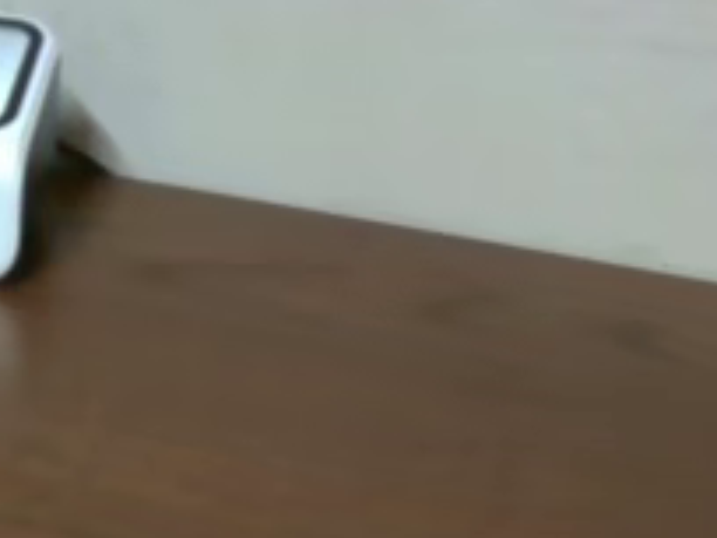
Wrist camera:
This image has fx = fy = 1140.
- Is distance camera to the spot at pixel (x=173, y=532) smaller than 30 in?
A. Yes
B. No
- A
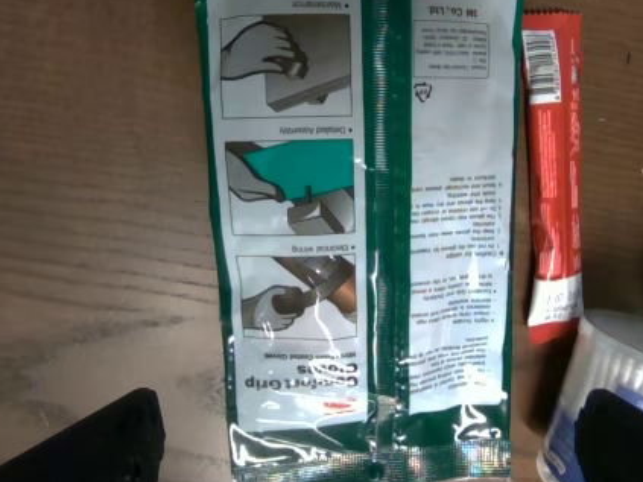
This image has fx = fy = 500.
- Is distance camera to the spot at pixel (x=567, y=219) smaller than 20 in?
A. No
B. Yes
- B
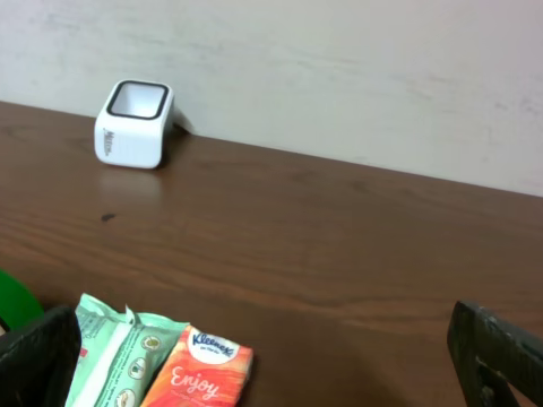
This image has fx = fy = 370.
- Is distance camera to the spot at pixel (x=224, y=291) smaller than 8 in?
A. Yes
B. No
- B
